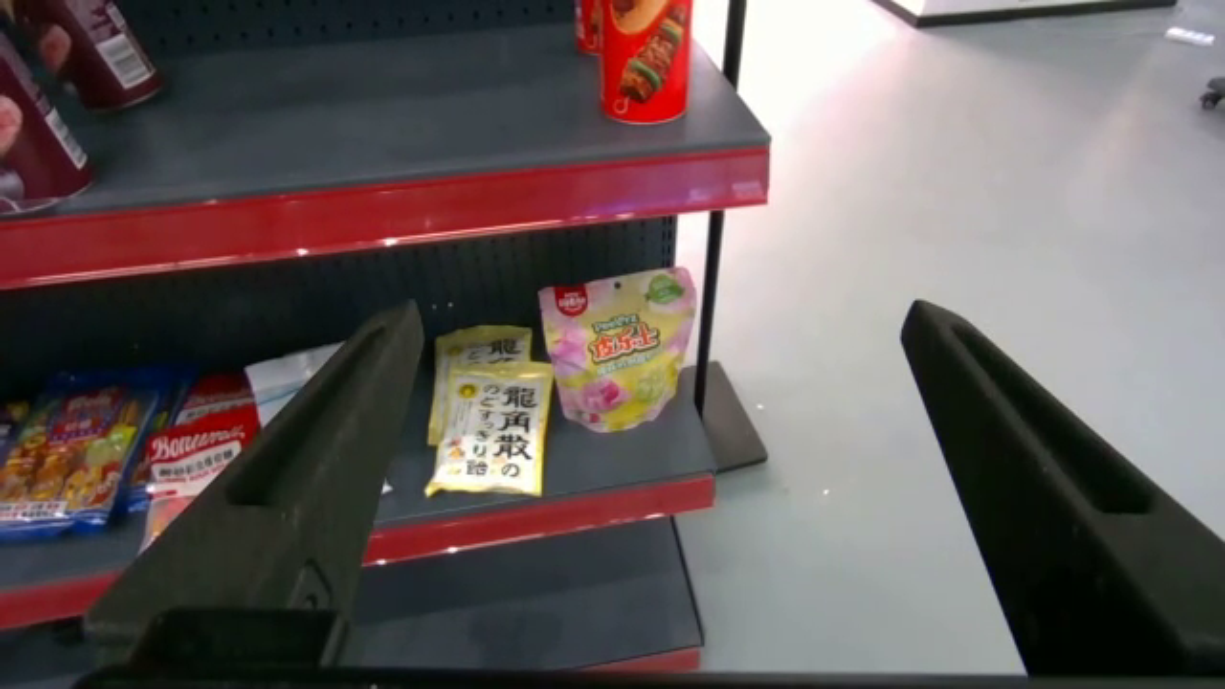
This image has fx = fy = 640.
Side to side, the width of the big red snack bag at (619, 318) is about 6.4 inches.
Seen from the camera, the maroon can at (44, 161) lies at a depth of 15.5 inches.
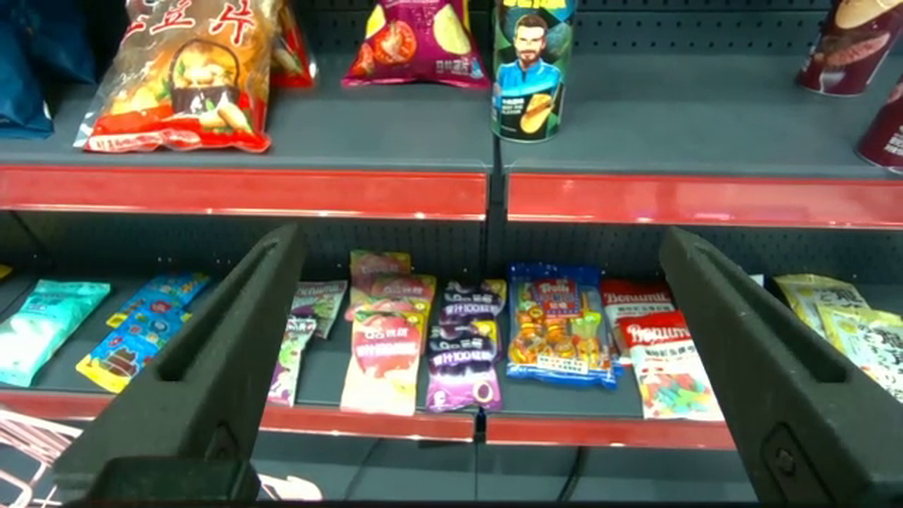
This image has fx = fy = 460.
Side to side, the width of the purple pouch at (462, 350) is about 3.9 inches.
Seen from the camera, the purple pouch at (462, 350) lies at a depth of 28.8 inches.
